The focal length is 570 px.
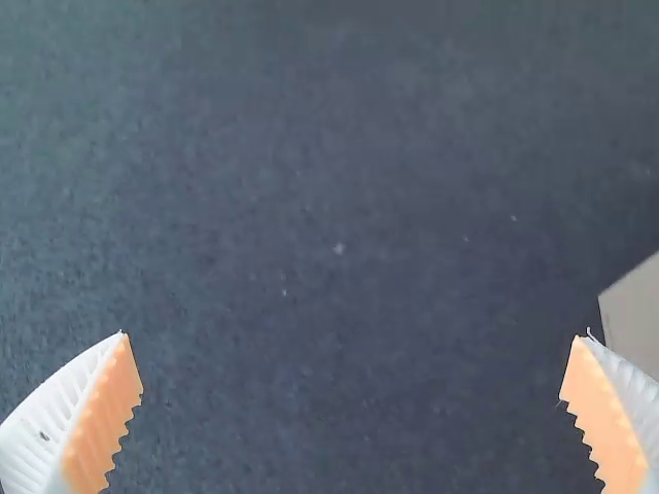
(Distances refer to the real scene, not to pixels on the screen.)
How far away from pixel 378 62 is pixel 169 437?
249 mm

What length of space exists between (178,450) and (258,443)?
0.046m

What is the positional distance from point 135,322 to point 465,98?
0.229 m

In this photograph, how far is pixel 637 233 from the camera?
11.33 inches

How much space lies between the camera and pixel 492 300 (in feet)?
0.935

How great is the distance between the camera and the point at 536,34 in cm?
32.6

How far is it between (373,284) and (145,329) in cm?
12.8

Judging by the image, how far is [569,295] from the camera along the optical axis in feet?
0.926

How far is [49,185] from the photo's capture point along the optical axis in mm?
325

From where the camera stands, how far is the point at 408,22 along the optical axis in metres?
0.334

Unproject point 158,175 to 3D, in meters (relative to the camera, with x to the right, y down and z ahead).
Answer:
(-0.118, -0.049, 0.319)

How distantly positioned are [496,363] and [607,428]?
0.587 feet

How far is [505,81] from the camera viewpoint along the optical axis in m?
0.318

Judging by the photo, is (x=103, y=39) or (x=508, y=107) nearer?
(x=508, y=107)

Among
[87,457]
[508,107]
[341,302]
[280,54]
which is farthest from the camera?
[280,54]

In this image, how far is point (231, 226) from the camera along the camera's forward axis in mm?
306

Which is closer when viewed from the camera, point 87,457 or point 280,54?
point 87,457

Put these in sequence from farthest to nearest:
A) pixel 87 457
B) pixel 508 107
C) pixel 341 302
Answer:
pixel 508 107, pixel 341 302, pixel 87 457

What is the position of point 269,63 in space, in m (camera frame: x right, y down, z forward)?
(-0.054, -0.121, 0.333)

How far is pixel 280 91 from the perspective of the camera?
327 millimetres

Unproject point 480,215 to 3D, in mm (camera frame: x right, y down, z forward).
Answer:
(67, -22, 298)

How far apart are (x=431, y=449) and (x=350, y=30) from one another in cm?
25.2

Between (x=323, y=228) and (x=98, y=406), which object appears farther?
(x=323, y=228)
